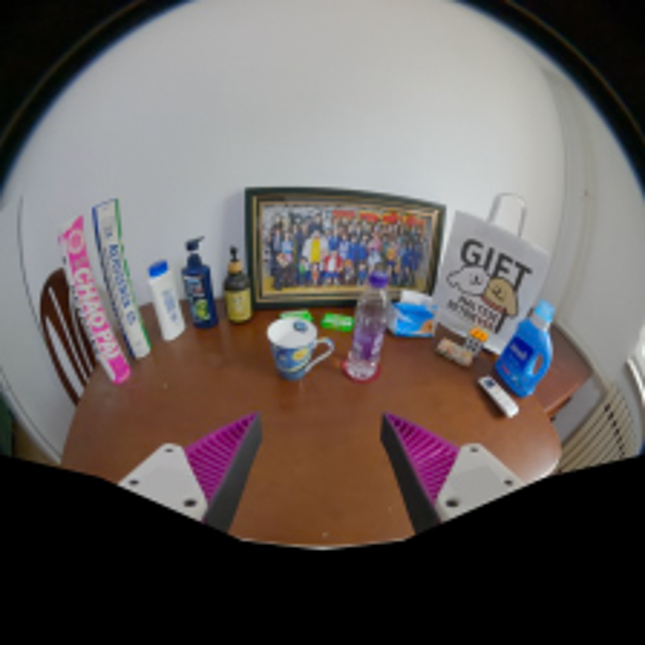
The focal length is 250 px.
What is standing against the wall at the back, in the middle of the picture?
It is a framed group photo.
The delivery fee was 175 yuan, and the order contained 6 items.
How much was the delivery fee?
175 yuan
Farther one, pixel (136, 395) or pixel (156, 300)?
pixel (156, 300)
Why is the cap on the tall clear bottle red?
The cap on the clear bottle is purple, not red.
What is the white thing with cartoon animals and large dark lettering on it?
A gift bag
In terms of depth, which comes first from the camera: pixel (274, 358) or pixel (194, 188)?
pixel (274, 358)
